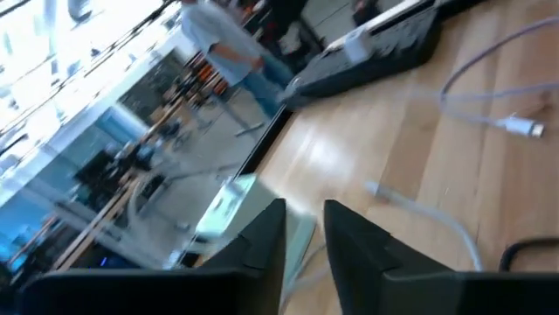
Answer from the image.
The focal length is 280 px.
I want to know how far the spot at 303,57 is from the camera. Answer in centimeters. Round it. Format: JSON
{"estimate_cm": 340}
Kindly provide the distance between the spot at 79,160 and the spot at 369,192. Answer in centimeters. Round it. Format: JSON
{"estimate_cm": 420}
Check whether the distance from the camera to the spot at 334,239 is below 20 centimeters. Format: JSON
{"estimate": true}
